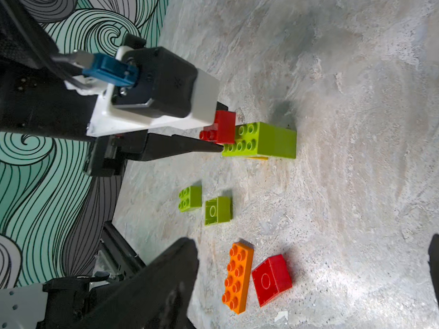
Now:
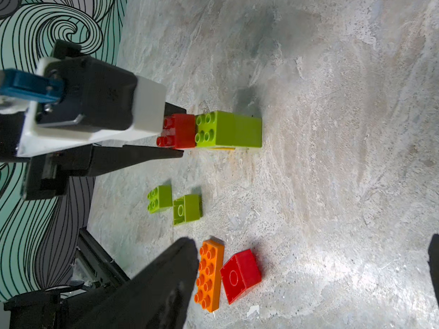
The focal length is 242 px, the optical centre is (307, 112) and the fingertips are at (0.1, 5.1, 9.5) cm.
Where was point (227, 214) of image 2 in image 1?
[258, 218]
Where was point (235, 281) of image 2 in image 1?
[267, 285]
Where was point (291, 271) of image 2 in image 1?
[323, 280]
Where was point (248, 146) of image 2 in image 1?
[282, 156]
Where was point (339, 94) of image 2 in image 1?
[379, 110]
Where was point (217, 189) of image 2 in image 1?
[248, 193]
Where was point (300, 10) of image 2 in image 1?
[341, 29]
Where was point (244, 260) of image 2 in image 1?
[276, 265]
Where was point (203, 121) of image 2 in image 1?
[245, 131]
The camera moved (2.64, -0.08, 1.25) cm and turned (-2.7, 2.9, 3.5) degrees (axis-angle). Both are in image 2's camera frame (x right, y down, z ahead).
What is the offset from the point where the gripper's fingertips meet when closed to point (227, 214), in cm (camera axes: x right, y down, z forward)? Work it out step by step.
Same point in image 1: (258, 218)
Lens distortion: small
Without the rotation = (258, 218) rotated by (2.7, -2.9, -3.5) degrees = (252, 209)
Disparity in x = 252 - 227 = 25 px
Pixels from centre = 252 - 307 = -55 px
Depth = (focal length * move right - pixels from centre * move ahead) / disparity = (242 * 2.64 - (-55) * 1.25) / 25 = (638.88 - (-68.75)) / 25 = 707.63 / 25 = 28.3 cm
Right of the camera ~ -9.4 cm
Down from the camera ~ 11.1 cm
From the fingertips = (right, down, depth) - fingertips = (-9.4, 11.1, 28.3) - (0.1, 5.1, 9.5) = (-9.5, 6.0, 18.8) cm
Would closing now pinch that exact spot? no
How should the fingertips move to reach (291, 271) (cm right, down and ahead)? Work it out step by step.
Same point in image 1: (323, 280)
Lens distortion: small
Without the rotation = (323, 280) rotated by (2.7, -2.9, -3.5) degrees = (320, 262)
Disparity in x = 320 - 291 = 29 px
Pixels from centre = 320 - 307 = 13 px
Depth = (focal length * move right - pixels from centre * move ahead) / disparity = (242 * 2.64 - 13 * 1.25) / 29 = (638.88 - 16.25) / 29 = 622.63 / 29 = 21.5 cm
Right of the camera ~ -1.5 cm
Down from the camera ~ 13.3 cm
From the fingertips = (right, down, depth) - fingertips = (-1.5, 13.3, 21.5) - (0.1, 5.1, 9.5) = (-1.6, 8.2, 12.0) cm
Would closing now pinch that exact spot? no
